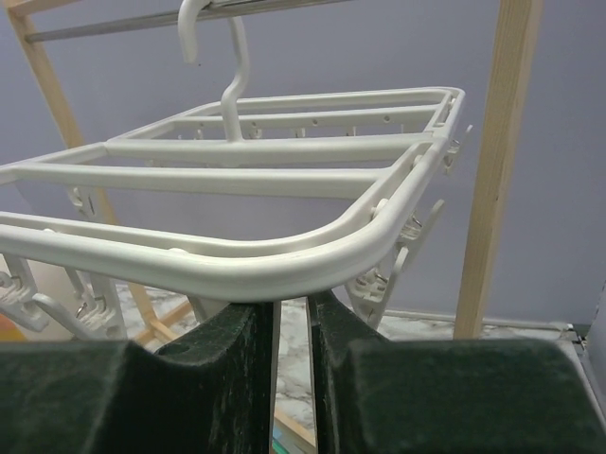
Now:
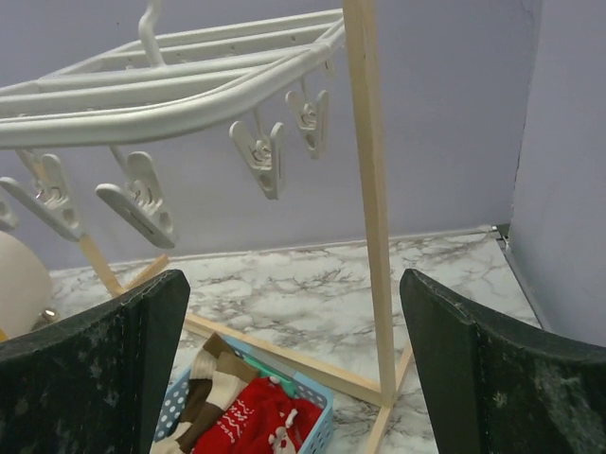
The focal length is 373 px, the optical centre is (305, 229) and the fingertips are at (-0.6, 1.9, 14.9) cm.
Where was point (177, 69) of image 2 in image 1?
[255, 148]
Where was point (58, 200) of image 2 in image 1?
[101, 313]
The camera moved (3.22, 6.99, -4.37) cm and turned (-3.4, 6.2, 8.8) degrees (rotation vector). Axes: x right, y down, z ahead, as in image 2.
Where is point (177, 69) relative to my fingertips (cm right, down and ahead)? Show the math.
In image 1: (255, 148)
Lens distortion: small
Without the rotation = (255, 148) rotated by (3.4, -6.2, -8.8) degrees = (198, 135)
Shift in y = 135 - 69 = 66 px
Pixels from centre = 135 - 229 = -94 px
Depth = (focal length * move down - pixels from centre * move ahead) / shift = (373 * 6.99 - (-94) * (-4.37)) / 66 = (2607.27 - 410.78) / 66 = 2196.49 / 66 = 33.3 cm
Right of the camera ≈ -11.6 cm
Down from the camera ≈ -14.5 cm
From the fingertips = (right, down, depth) - fingertips = (-11.6, -14.5, 33.3) - (-0.6, 1.9, 14.9) = (-11.0, -16.4, 18.4) cm
Between the fingers? no
